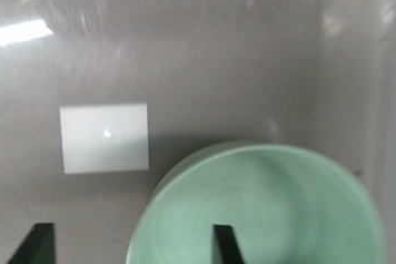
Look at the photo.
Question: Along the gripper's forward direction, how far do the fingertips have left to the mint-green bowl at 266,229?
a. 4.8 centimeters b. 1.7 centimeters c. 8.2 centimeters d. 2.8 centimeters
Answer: c

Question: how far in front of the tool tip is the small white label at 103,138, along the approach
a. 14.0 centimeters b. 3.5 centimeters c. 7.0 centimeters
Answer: c

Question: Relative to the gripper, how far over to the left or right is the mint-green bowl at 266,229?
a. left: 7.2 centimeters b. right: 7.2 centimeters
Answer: b

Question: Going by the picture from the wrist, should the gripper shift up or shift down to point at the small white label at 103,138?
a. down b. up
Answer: b

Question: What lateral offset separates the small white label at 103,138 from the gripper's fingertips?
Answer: left: 1.9 centimeters

